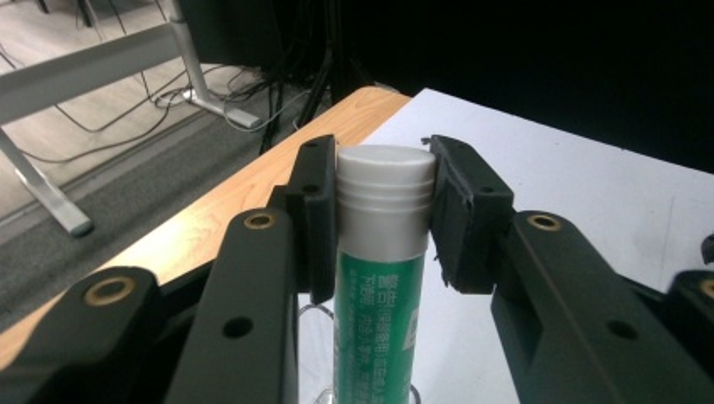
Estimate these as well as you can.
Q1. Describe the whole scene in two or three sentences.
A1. Two black gripper jaws close around a green cylindrical tube with a whitish cap, with part of a clear object visible behind it. Below is a wooden table partly covered by a white sheet or board. In the background there are cables on the floor, light-coloured metal furniture legs and a dark area behind the table.

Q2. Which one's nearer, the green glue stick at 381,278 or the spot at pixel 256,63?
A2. green glue stick at 381,278

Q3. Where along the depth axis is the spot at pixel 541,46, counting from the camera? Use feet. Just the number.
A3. 3.1

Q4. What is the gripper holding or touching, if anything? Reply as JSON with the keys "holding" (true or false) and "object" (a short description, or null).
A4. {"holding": true, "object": "green tube with a white cap"}

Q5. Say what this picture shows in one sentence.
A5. A black robotic gripper has its jaws on either side of the pale cap of a green tube, above a table with a white surface on it.

